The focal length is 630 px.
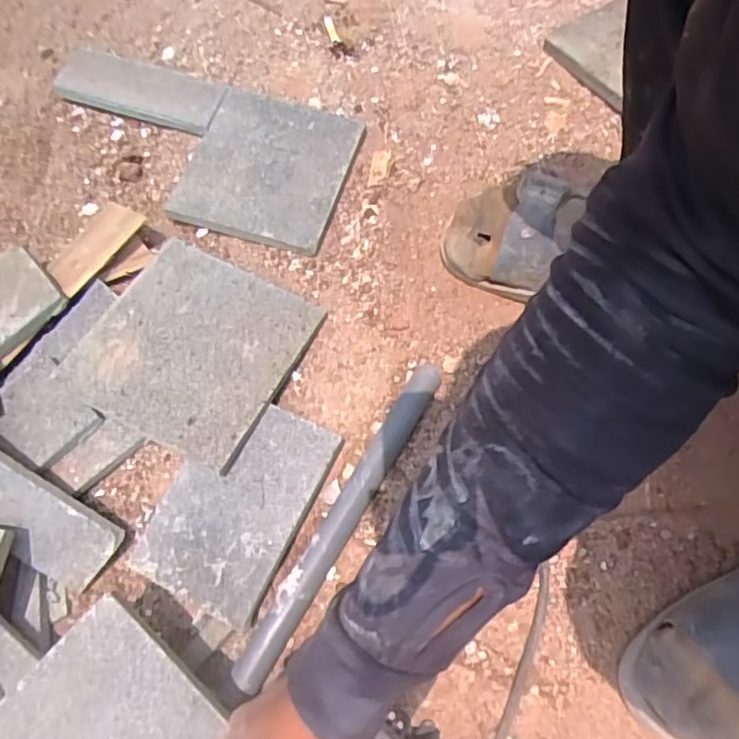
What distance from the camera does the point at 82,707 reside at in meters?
0.374

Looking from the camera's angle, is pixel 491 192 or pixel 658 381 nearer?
pixel 658 381

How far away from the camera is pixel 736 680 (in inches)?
15.29

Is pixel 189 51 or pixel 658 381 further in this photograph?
pixel 189 51

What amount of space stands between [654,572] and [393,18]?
22.95 inches

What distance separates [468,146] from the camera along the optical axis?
60.5 centimetres

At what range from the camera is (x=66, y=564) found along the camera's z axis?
0.456 metres

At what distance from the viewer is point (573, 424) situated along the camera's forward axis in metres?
0.233

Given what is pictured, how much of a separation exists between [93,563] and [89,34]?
53.2cm

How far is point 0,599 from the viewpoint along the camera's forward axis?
456mm

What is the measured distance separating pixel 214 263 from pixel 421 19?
0.358m

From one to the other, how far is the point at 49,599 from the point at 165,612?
0.084 metres

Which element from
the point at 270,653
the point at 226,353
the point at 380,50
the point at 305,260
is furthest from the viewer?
the point at 380,50

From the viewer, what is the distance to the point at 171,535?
1.503 feet

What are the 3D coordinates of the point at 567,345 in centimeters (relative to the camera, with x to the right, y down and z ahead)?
(7.2, -0.9, 23.2)

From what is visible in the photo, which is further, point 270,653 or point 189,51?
point 189,51

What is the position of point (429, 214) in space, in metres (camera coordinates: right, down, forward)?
(0.054, -0.139, 0.571)

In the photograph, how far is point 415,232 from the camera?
1.839ft

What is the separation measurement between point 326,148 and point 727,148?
1.459 ft

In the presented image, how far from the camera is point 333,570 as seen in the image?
0.467m

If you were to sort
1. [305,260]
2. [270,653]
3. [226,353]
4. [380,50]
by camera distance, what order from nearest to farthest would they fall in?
1. [270,653]
2. [226,353]
3. [305,260]
4. [380,50]

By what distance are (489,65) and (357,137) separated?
0.170 metres

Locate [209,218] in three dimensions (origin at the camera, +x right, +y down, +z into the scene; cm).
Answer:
(-13.8, -13.0, 54.6)
